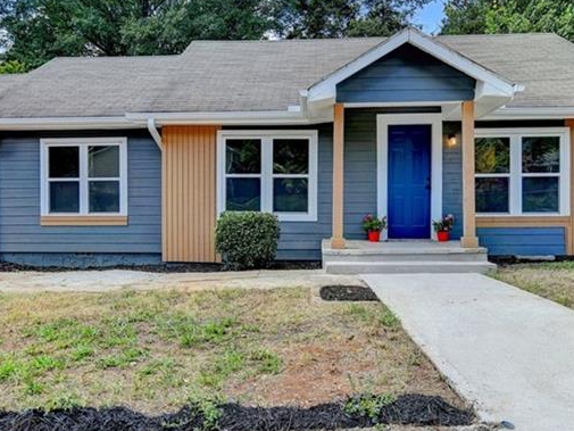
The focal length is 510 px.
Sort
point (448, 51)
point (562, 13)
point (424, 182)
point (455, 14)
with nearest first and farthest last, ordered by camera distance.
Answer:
point (448, 51)
point (424, 182)
point (562, 13)
point (455, 14)

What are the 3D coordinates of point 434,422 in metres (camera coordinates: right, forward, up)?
(0.79, 2.84, -1.11)

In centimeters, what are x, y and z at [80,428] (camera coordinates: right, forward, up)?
(-114, 276, -116)

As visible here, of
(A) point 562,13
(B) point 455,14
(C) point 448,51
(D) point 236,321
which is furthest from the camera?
(B) point 455,14

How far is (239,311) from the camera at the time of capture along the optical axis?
523 centimetres

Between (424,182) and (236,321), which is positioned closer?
(236,321)

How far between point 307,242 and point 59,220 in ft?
14.7

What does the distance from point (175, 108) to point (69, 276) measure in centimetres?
321

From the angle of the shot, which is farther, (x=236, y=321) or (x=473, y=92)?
(x=473, y=92)

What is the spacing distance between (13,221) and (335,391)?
784 centimetres

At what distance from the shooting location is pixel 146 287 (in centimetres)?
658

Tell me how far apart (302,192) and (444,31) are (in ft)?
62.7

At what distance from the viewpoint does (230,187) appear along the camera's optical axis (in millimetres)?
8871

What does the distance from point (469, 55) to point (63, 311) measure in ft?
33.3

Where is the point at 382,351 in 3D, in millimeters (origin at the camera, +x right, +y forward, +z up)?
(726, 4020, -1049)

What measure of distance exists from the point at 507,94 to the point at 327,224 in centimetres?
344

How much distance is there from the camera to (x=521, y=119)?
29.2ft

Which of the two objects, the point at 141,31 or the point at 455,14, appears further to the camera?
the point at 455,14

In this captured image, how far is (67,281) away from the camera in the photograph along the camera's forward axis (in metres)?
7.22

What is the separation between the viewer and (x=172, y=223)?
8848 millimetres

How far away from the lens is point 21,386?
11.0 feet

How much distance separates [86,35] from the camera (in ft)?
64.8

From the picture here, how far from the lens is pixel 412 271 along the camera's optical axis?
759 cm
